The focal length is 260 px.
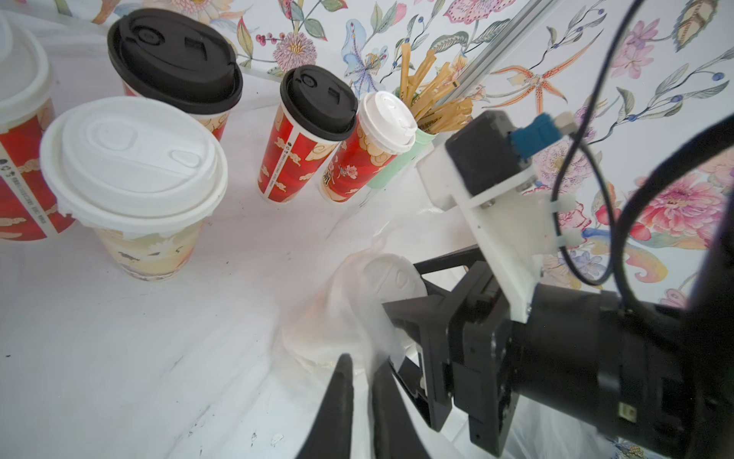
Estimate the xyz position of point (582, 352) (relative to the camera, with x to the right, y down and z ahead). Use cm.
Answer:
(9.1, 5.0, 10.6)

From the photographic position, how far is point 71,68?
0.311 m

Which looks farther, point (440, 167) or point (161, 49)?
point (161, 49)

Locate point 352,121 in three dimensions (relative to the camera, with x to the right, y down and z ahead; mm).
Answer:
(-13, -109, 292)

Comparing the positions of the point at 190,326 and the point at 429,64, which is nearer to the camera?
the point at 190,326

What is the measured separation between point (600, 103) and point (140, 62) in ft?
2.496

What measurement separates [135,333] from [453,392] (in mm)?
292

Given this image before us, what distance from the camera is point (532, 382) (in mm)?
117

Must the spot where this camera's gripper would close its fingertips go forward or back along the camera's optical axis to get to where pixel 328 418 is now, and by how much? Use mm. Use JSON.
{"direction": "back", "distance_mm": 29}

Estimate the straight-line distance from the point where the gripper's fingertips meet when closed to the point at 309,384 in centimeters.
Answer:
26.3

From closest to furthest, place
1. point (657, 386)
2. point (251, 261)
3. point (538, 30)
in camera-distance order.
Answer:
point (657, 386) < point (251, 261) < point (538, 30)

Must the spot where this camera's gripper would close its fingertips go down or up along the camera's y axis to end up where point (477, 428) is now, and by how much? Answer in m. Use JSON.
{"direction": "down", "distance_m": 0.034}

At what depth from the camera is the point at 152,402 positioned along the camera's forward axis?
235 millimetres

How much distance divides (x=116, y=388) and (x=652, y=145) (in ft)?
2.818

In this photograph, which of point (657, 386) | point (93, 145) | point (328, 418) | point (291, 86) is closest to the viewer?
point (328, 418)

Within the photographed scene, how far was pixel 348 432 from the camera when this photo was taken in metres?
0.065

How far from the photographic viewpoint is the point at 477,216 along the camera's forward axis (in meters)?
0.120

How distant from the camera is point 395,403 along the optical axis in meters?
0.071

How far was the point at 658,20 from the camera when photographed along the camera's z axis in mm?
475

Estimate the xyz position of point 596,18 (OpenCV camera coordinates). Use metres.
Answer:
(0.489, -0.401, 0.537)

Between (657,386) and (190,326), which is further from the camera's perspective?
(190,326)

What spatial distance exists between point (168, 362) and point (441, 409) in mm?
266

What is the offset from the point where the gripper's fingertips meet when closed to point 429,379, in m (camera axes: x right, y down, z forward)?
(0.031, 0.018, 0.026)

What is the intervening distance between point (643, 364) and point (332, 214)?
385 millimetres

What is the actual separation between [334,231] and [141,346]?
26.3cm

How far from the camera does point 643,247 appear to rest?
50.8cm

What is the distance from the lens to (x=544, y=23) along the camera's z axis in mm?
603
